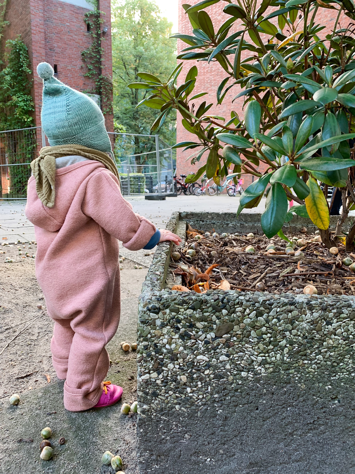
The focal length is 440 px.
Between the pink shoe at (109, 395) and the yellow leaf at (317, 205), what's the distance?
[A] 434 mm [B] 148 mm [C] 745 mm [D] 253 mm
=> C
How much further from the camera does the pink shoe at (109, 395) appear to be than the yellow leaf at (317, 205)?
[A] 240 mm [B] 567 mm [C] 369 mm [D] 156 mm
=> A
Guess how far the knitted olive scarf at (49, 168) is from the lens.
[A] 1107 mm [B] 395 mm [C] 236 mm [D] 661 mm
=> A
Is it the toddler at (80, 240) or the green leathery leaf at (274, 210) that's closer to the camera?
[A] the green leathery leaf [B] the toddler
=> A
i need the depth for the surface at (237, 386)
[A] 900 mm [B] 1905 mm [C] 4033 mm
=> A
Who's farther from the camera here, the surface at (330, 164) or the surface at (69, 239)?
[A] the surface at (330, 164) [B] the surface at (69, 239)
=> B
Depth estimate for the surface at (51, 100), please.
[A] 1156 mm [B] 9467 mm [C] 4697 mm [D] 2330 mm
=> A
